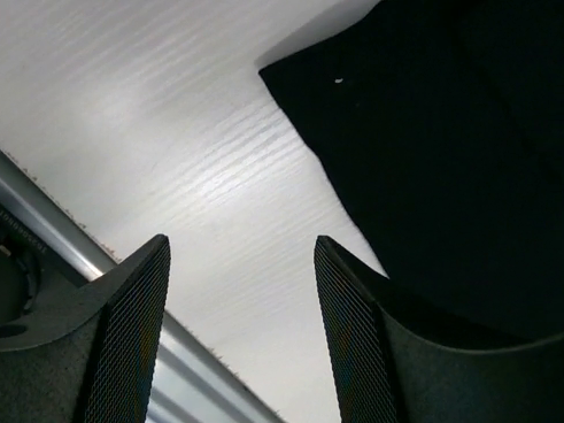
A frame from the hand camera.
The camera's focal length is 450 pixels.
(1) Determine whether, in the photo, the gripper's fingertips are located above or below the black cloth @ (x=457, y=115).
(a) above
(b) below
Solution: b
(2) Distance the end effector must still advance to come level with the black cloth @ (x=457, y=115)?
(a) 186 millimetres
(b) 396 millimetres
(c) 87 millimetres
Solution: c
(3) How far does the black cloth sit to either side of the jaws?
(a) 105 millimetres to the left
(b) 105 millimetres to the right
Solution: b
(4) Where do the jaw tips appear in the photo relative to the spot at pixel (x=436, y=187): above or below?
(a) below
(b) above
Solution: a
